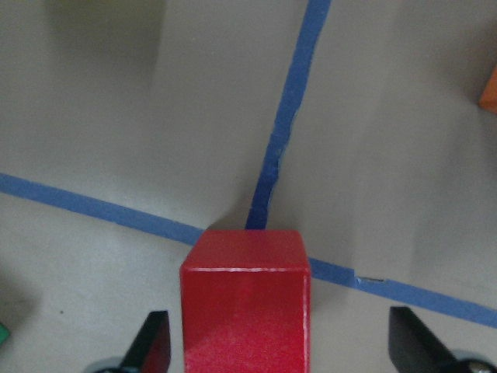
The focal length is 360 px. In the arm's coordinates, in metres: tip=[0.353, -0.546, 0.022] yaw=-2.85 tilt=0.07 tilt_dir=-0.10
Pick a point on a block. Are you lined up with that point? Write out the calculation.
Block: pixel (287, 350)
Spot straight below the gripper: (276, 316)
Offset right in the image ≈ 0.004 m
Offset up in the image ≈ -0.003 m
Image right, in the arm's axes = (cos(yaw), sin(yaw)) = (cos(-2.85), sin(-2.85)) = (-0.958, -0.287)
Image up, in the arm's axes = (-sin(yaw), cos(yaw)) = (0.287, -0.958)
Move = offset right × image right + offset up × image up = 0.004 × (-0.958, -0.287) + (-0.003) × (0.287, -0.958) = (-0.005, 0.002) m
Target = tip + move = (0.353, -0.546) + (-0.005, 0.002) = (0.348, -0.544) m
Distance to move = √((-0.005)² + 0.002²) = 0.005 m
Lined up (within 0.02 m)? 0.005 < 0.02, so yes
